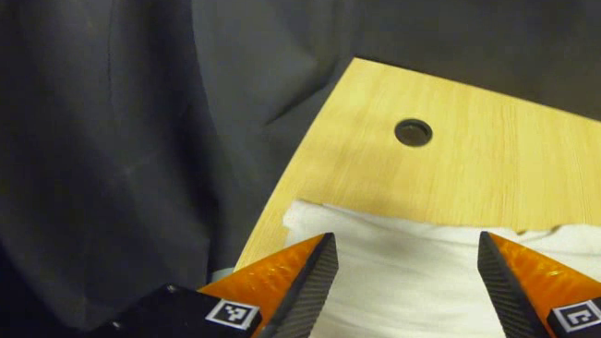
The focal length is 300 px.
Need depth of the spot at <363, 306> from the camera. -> 282 millimetres
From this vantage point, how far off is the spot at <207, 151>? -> 604 millimetres
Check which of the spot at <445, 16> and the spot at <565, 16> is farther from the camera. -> The spot at <445, 16>
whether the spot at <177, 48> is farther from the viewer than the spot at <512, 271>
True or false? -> True
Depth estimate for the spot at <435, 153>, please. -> 384 millimetres
